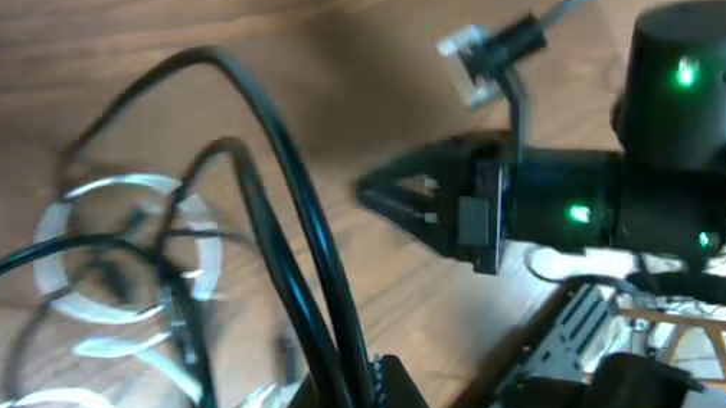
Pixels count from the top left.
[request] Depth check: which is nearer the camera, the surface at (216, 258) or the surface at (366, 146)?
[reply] The surface at (216, 258)
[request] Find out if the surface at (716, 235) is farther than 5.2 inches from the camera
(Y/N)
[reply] Y
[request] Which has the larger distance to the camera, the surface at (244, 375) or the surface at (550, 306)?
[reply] The surface at (550, 306)
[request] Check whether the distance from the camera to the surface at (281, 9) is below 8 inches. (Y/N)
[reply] N
